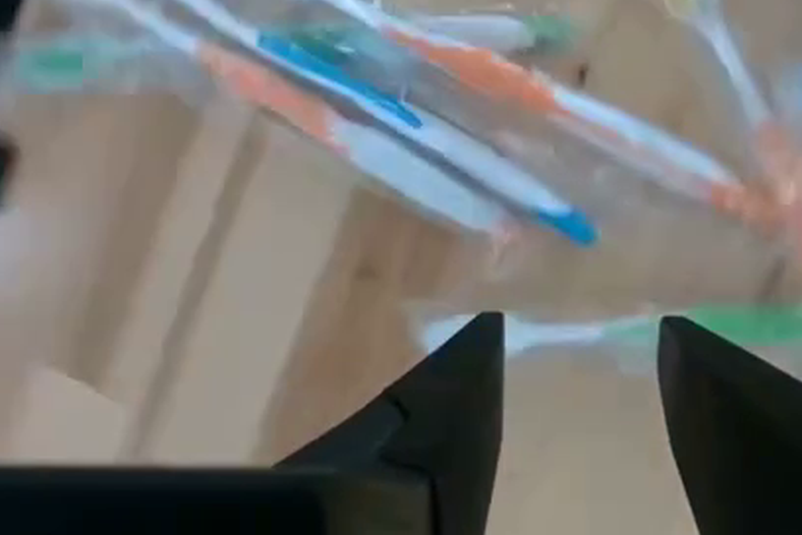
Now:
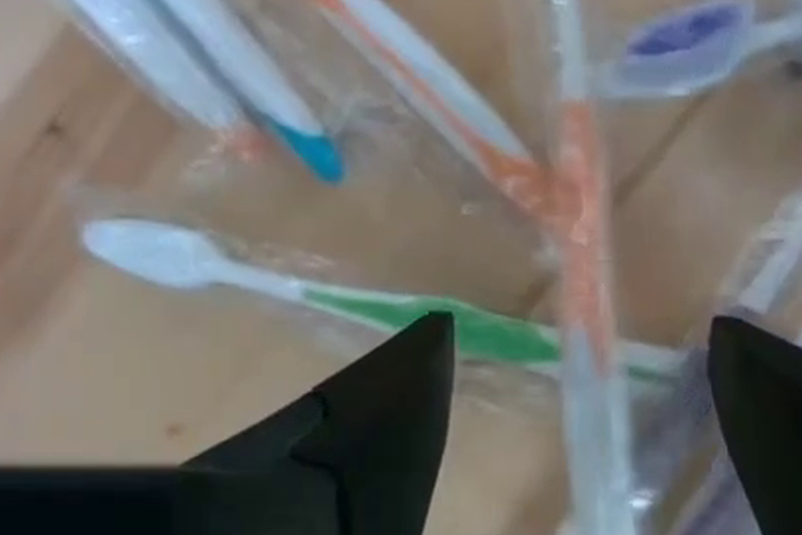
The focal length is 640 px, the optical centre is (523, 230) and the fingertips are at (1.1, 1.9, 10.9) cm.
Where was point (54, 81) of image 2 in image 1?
[354, 234]
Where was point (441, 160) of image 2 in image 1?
[669, 199]
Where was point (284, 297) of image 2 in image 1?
[588, 341]
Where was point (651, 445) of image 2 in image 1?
out of view
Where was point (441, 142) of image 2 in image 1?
[664, 186]
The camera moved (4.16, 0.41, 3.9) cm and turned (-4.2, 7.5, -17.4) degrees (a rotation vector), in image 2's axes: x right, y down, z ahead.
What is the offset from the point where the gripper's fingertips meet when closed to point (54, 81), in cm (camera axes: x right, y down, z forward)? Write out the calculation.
Same point in image 1: (354, 234)
Lens distortion: small
Corrected for the turn = (354, 234) rotated by (4.2, -7.5, 17.4) degrees = (275, 120)
Shift in x = 275 - 54 = 221 px
Pixels from centre = 275 - 523 = -248 px
Depth = (focal length * move right - pixels from centre * move ahead) / shift = (640 * 4.16 - (-248) * 3.9) / 221 = (2662.4 - (-967.2)) / 221 = 3629.6 / 221 = 16.4 cm
Right of the camera ≈ -12.2 cm
Down from the camera ≈ -3.9 cm
From the fingertips = (right, down, depth) - fingertips = (-12.2, -3.9, 16.4) - (1.1, 1.9, 10.9) = (-13.3, -5.8, 5.5) cm
Between the fingers? no
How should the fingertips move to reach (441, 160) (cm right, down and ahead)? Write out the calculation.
Same point in image 1: (669, 199)
Lens distortion: small
Corrected for the turn = (669, 199) rotated by (4.2, -7.5, 17.4) degrees = (594, 185)
Shift in x = 594 - 441 = 153 px
Pixels from centre = 594 - 523 = 71 px
Depth = (focal length * move right - pixels from centre * move ahead) / shift = (640 * 4.16 - 71 * 3.9) / 153 = (2662.4 - 276.9) / 153 = 2385.5 / 153 = 15.6 cm
Right of the camera = (x - centre x) * depth / focal length = (441 - 523) * 15.6 / 640 = -2.0 cm
Down from the camera = (y - centre y) * depth / focal length = (160 - 230) * 15.6 / 640 = -1.7 cm
From the fingertips = (right, down, depth) - fingertips = (-2.0, -1.7, 15.6) - (1.1, 1.9, 10.9) = (-3.1, -3.6, 4.7) cm
Between the fingers? no
